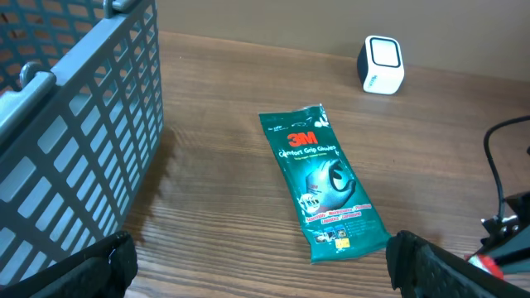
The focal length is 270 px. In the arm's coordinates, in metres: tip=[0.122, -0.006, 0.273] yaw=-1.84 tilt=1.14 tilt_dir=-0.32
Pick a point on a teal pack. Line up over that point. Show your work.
Teal pack: at (343, 228)
Where the gripper would land: below the picture
Gap right in the picture ≈ 0.148 m
Gap up in the picture ≈ 0.125 m
Picture right, in the arm's axes = (cos(yaw), sin(yaw)) = (cos(-1.84), sin(-1.84)) = (-0.266, -0.964)
Picture up, in the arm's axes = (-sin(yaw), cos(yaw)) = (0.964, -0.266)
Move = gap right × picture right + gap up × picture up = 0.148 × (-0.266, -0.964) + 0.125 × (0.964, -0.266) = (0.081, -0.176) m
Target = tip + move = (0.122, -0.006) + (0.081, -0.176) = (0.203, -0.182) m
Length of the move = √(0.081² + (-0.176)²) = 0.194 m
Lined up to begin with (within 0.02 m)? 0.194 ≥ 0.02, so no
